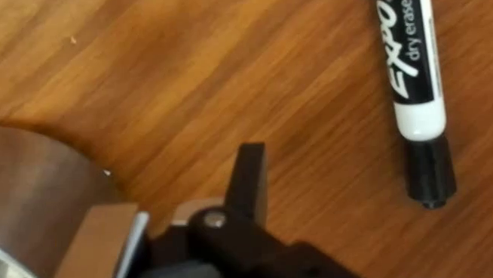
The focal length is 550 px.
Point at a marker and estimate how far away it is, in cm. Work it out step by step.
Location: (402, 4)
Edges: (381, 34), (434, 27)
Size in pixels = √((434 - 381)² + (34 - 27)²) = 53 px
Actual size ≈ 1.9 cm
Depth = focal length · actual size / size in pixels = 550 · 1.9 / 53 = 19.7 cm
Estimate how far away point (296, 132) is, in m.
0.21
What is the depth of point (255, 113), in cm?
20.7
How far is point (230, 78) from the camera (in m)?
0.20
